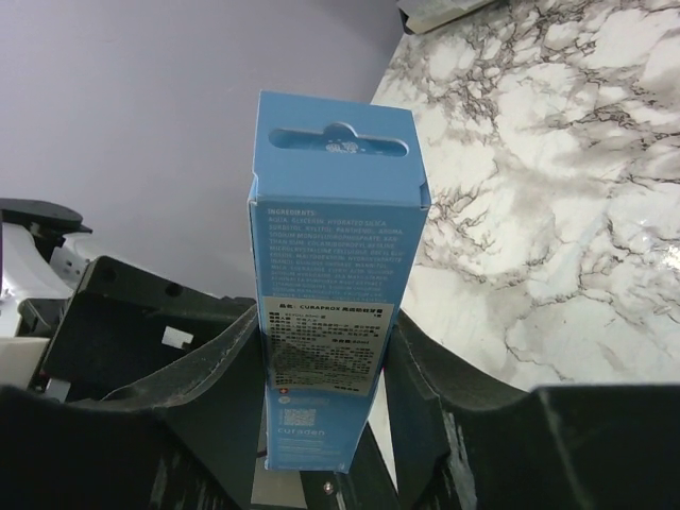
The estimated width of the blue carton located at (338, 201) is 4cm.
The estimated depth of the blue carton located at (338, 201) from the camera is 8cm.
